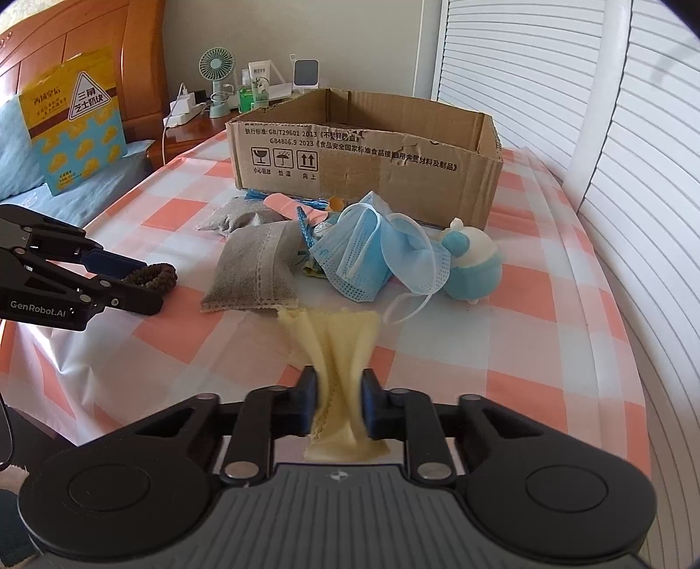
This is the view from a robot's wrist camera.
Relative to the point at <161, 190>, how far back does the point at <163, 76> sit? roughly 350 mm
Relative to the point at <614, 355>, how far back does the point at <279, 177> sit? roughly 120 mm
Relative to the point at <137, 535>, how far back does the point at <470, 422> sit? roughly 42 mm
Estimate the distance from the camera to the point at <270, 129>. roughly 258 mm
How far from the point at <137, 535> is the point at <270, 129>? roughly 295 mm
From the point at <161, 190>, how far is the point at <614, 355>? roughly 481 mm
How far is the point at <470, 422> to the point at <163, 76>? roughly 1077 mm
